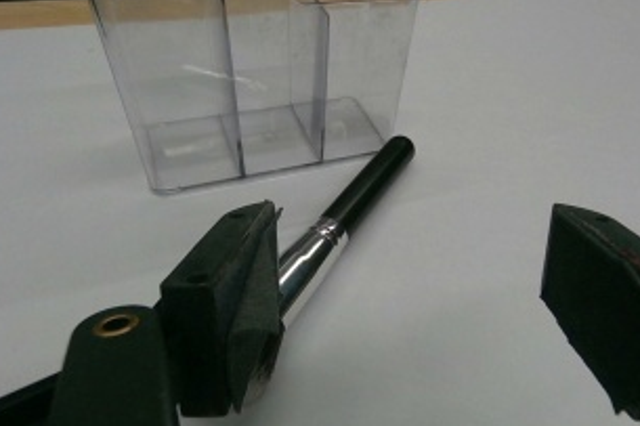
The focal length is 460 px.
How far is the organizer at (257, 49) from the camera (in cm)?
19.7
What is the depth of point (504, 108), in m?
0.304
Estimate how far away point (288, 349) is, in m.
0.164
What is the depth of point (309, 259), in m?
0.178
